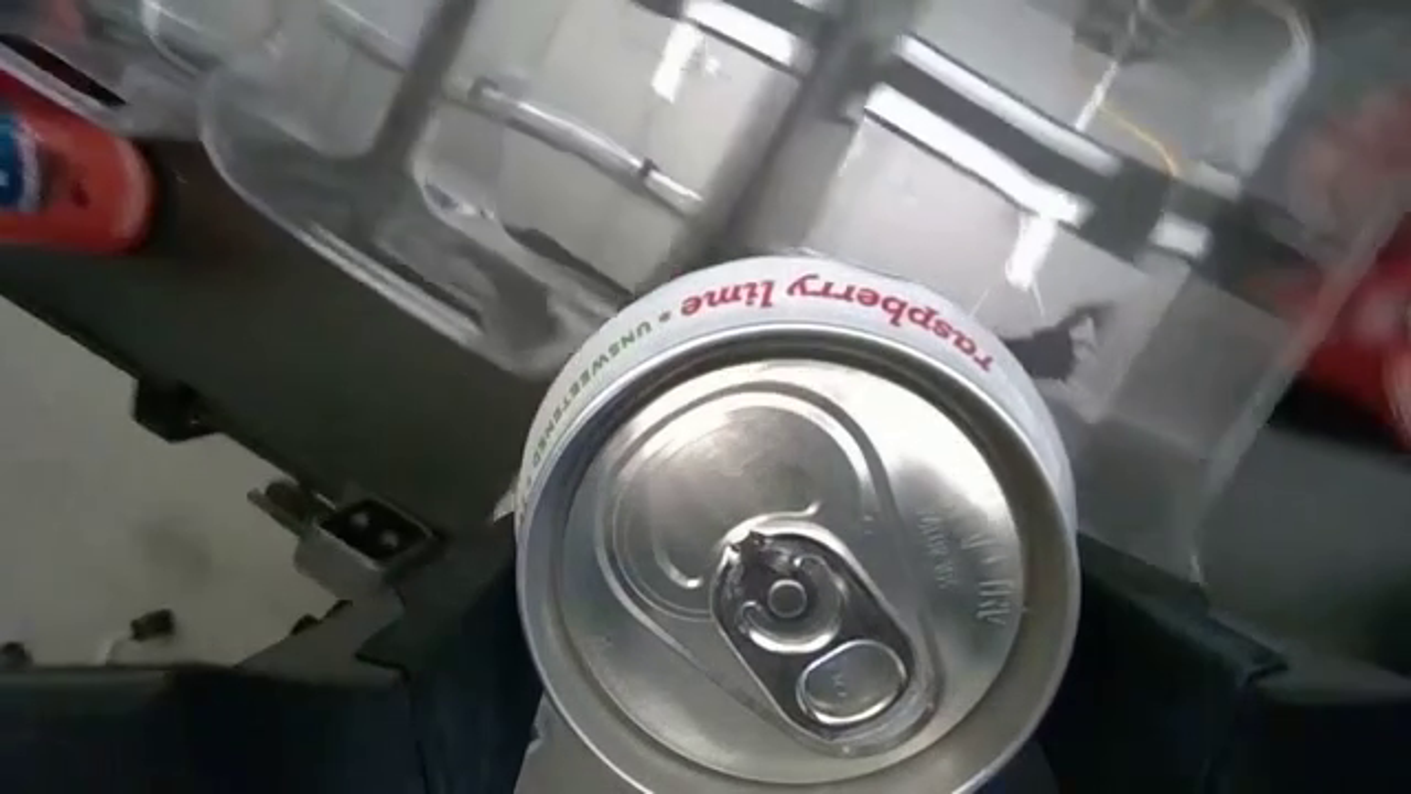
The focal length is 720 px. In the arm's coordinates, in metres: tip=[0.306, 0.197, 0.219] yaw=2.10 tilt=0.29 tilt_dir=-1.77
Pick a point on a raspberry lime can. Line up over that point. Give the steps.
Raspberry lime can: at (799, 559)
Where the gripper would land: (781, 524)
Offset right in the image ≈ 0.006 m
Offset up in the image ≈ 0.009 m (as if seen from straight overhead; perspective puts the point's pixel below the landing spot)
Image right, in the arm's axes = (cos(yaw), sin(yaw)) = (cos(2.10), sin(2.10)) = (-0.505, 0.863)
Image up, in the arm's axes = (-sin(yaw), cos(yaw)) = (-0.863, -0.505)
Move = offset right × image right + offset up × image up = 0.006 × (-0.505, 0.863) + 0.009 × (-0.863, -0.505) = (-0.011, 0.001) m
Goal = tip + move = (0.306, 0.197) + (-0.011, 0.001) = (0.295, 0.198) m
Length of the move = √((-0.011)² + 0.001²) = 0.011 m
Already lined up (within 0.02 m)? 0.011 < 0.02, so yes
